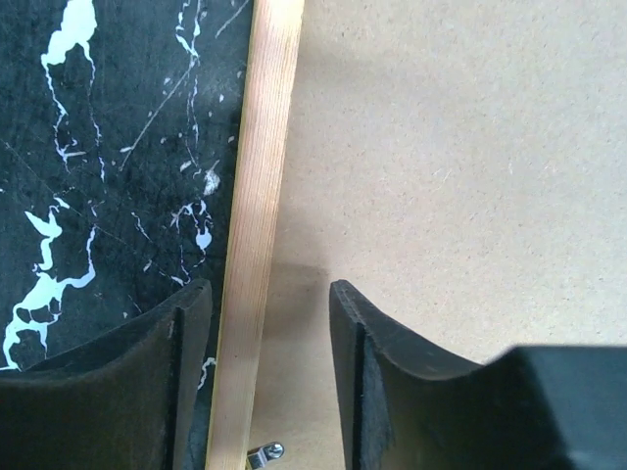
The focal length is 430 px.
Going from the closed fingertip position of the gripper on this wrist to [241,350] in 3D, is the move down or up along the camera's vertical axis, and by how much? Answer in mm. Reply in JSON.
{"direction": "down", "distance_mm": 26}

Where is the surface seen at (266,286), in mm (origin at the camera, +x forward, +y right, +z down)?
(160, -18, 20)

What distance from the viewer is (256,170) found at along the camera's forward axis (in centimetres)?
15.1

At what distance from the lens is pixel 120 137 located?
0.148 meters

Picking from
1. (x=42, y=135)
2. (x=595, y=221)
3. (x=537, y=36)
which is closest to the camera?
(x=42, y=135)

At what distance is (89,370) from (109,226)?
0.324ft

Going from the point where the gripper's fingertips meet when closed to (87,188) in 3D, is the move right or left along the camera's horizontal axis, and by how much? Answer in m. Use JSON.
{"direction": "left", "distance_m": 0.066}

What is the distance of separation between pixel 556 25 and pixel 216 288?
16.7 centimetres

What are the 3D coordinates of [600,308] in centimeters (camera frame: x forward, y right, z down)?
(20.3, 13.3, 3.5)

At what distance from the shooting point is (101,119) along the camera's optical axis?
0.146 m

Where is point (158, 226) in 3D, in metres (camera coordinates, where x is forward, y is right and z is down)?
(0.157, -0.059, -0.003)

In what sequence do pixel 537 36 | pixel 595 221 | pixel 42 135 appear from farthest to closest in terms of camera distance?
1. pixel 595 221
2. pixel 537 36
3. pixel 42 135

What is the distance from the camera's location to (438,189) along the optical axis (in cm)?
17.3

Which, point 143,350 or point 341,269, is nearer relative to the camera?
point 143,350

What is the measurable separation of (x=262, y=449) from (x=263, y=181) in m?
0.114

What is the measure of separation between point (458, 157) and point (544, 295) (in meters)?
0.079

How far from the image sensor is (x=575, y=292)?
0.199 metres

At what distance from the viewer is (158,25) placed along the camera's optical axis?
0.470 feet

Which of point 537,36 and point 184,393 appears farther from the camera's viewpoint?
point 537,36

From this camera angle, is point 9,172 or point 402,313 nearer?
point 9,172

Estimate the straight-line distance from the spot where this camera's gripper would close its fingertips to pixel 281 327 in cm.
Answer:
2.9

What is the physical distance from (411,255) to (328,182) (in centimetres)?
4.7

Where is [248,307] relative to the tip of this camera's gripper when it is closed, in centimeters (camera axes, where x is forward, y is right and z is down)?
(1.2, -0.9, 0.9)

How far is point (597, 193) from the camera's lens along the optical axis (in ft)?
0.621

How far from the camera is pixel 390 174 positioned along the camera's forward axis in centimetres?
16.6

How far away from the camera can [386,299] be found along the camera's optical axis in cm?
17.8

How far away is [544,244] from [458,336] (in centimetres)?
5.5
